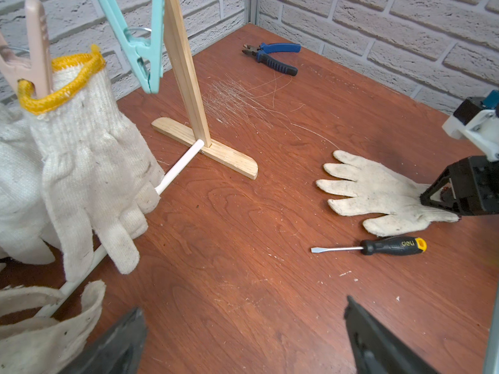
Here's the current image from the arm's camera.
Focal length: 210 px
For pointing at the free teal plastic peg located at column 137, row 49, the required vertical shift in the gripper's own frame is up.
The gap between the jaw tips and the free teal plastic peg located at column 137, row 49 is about 19.0 cm.
